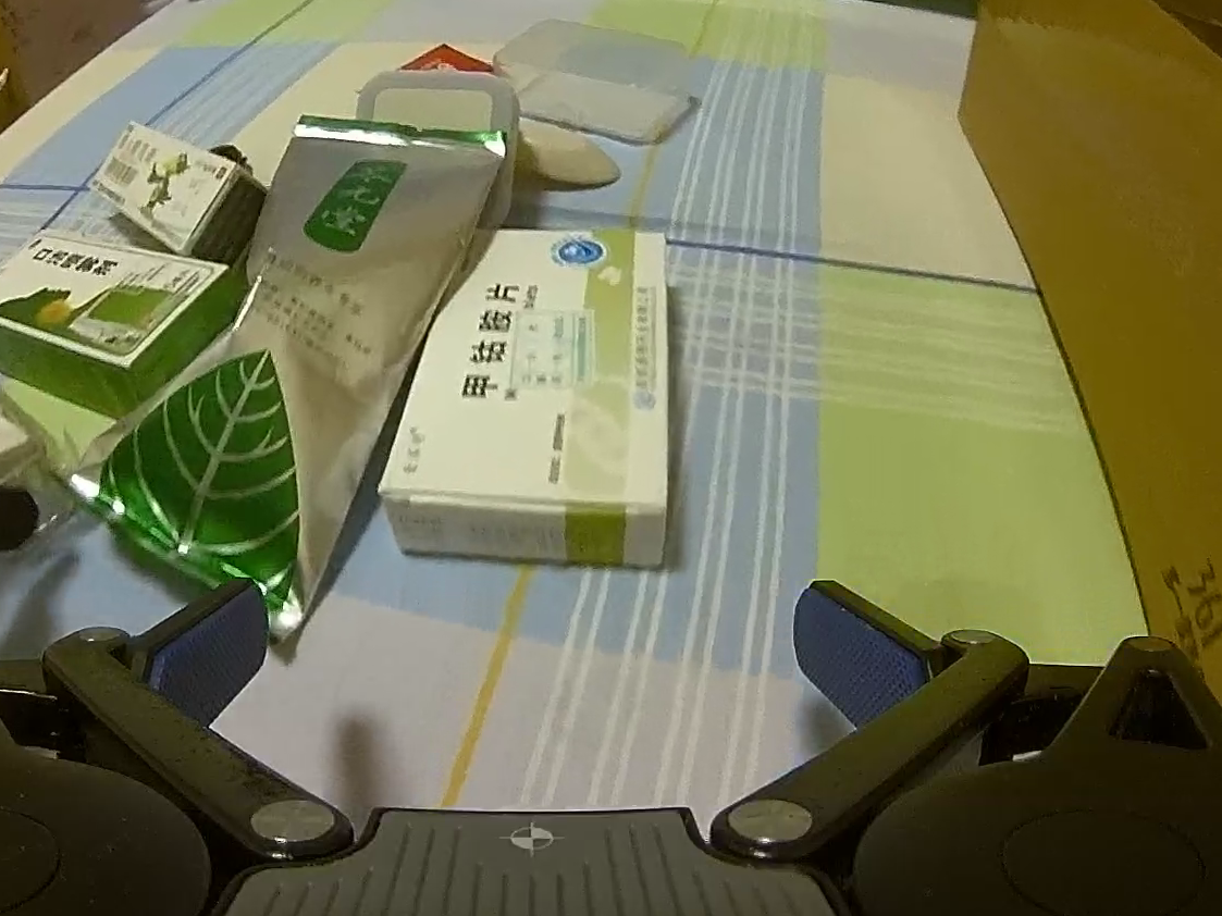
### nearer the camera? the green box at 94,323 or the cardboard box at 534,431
cardboard box

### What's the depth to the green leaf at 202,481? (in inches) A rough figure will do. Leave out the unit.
8

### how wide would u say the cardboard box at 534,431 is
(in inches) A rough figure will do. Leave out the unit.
3

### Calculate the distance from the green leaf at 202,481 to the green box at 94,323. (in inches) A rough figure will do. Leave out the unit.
3

